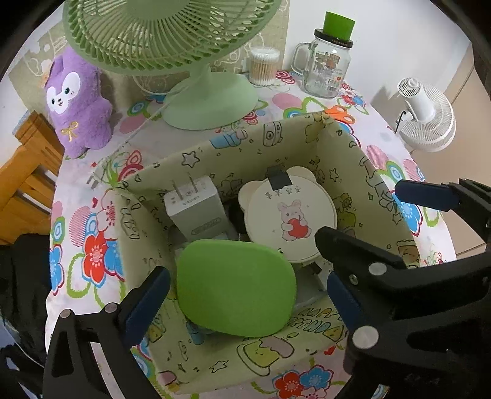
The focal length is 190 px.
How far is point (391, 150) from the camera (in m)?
0.26
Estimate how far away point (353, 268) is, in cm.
6.5
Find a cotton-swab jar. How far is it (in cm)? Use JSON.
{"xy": [264, 58], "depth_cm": 25.4}
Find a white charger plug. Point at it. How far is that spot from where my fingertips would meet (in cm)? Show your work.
Where the fingertips would meet: pixel (247, 263), depth ≈ 13.1 cm
White charger plug: pixel (195, 208), depth ≈ 13.0 cm
Forward = object depth − fingertip depth = 13.0 − 13.1 = -0.1 cm
Right of the fingertips ≈ -3.6 cm
Down from the fingertips ≈ -3.9 cm
Straight-line distance = √(forward² + right² + down²) = √((-0.1)² + (-3.6)² + (-3.9)²) = 5.3 cm
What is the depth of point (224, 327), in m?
0.12
